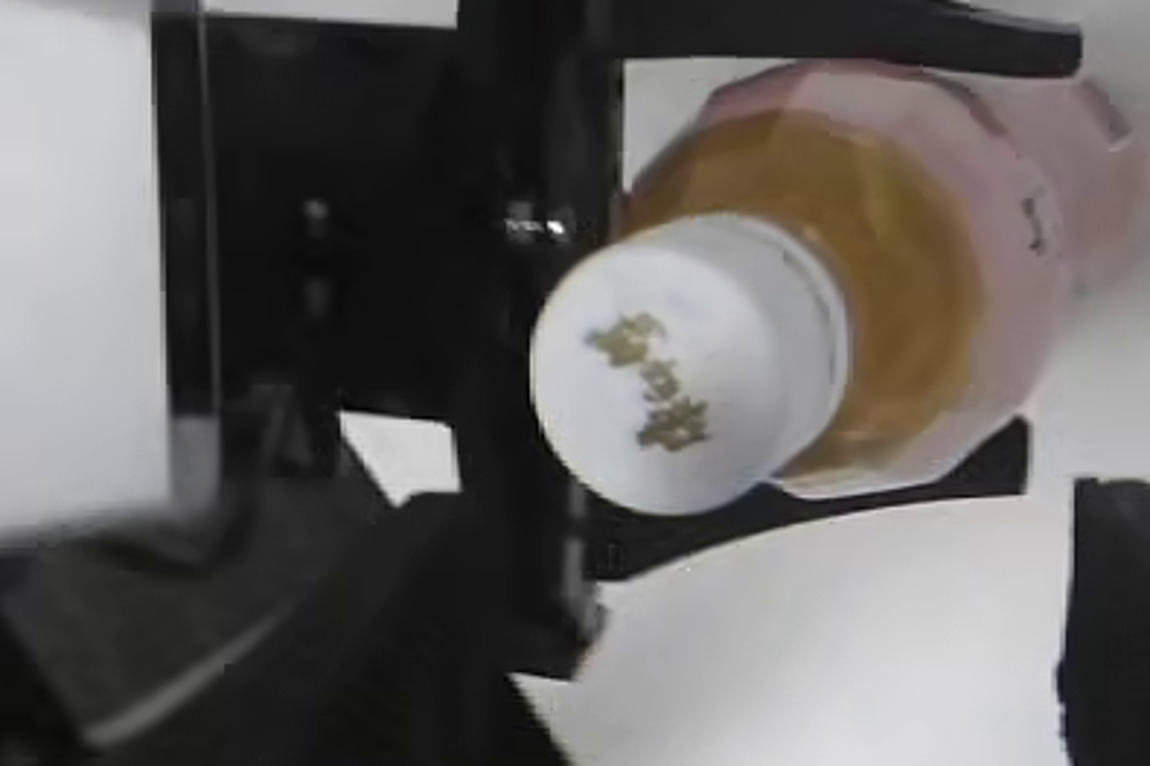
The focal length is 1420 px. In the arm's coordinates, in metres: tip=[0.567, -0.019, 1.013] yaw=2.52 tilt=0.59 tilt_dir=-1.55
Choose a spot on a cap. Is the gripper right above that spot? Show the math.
Cap: at (691, 365)
Going straight down, the gripper lands at: (1024, 468)
Gap right in the image ≈ -0.013 m
Gap up in the image ≈ 0.019 m
Image right, in the arm's axes = (cos(yaw), sin(yaw)) = (cos(2.52), sin(2.52)) = (-0.813, 0.582)
Image up, in the arm's axes = (-sin(yaw), cos(yaw)) = (-0.582, -0.813)
Move = gap right · image right + gap up · image up = -0.013 · (-0.813, 0.582) + 0.019 · (-0.582, -0.813) = (0.000, -0.023) m
Goal = tip + move = (0.567, -0.019) + (0.000, -0.023) = (0.567, -0.042) m
Length of the move = √(0.000² + (-0.023)²) = 0.023 m
Lined up (within 0.02 m)? 0.023 ≥ 0.02, so no
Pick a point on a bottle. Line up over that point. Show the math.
Bottle: at (930, 266)
Going straight down, the gripper lands at: (1024, 468)
Gap right in the image ≈ 0.000 m
Gap up in the image ≈ 0.029 m
Image right, in the arm's axes = (cos(yaw), sin(yaw)) = (cos(2.52), sin(2.52)) = (-0.813, 0.582)
Image up, in the arm's axes = (-sin(yaw), cos(yaw)) = (-0.582, -0.813)
Move = gap right · image right + gap up · image up = 0.000 · (-0.813, 0.582) + 0.029 · (-0.582, -0.813) = (-0.017, -0.024) m
Goal = tip + move = (0.567, -0.019) + (-0.017, -0.024) = (0.550, -0.043) m
Length of the move = √((-0.017)² + (-0.024)²) = 0.029 m
Already lined up (within 0.02 m)? 0.029 ≥ 0.02, so no
